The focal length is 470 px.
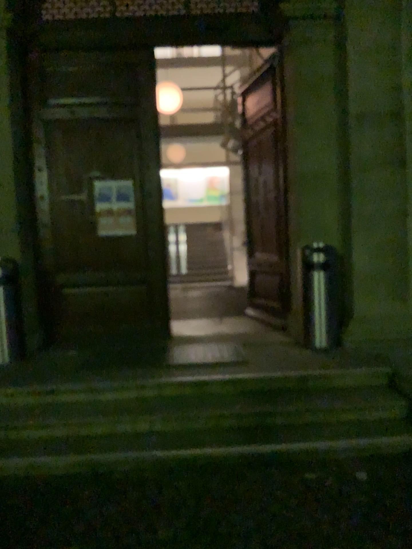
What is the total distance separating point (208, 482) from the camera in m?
2.95

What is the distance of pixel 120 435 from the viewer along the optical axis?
343cm

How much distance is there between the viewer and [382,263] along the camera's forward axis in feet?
15.3

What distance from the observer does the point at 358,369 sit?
4047 millimetres

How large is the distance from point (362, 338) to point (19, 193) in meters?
3.86

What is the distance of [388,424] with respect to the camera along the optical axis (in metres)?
3.47

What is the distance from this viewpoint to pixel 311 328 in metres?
4.63

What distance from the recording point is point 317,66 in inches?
192

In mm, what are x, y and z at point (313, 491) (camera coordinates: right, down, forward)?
(656, 1351, 2828)

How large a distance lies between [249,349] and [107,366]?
4.52ft

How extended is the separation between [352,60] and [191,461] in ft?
13.0

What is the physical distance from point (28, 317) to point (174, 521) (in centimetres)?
284

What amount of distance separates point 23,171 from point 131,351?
7.39 feet

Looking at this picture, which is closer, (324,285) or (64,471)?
(64,471)

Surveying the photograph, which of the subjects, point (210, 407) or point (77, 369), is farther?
point (77, 369)

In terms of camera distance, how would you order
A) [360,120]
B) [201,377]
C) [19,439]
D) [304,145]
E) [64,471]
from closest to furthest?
1. [64,471]
2. [19,439]
3. [201,377]
4. [360,120]
5. [304,145]

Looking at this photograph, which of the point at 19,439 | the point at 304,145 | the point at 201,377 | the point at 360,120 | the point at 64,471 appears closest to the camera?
the point at 64,471

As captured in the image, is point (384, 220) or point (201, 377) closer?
point (201, 377)

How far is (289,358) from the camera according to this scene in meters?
4.36

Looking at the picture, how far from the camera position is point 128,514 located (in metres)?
2.67

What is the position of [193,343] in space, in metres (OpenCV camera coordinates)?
(-0.12, 0.77, 4.84)

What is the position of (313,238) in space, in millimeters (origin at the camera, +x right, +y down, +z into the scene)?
(1159, -326, 4996)

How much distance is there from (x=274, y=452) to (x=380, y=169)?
293 centimetres
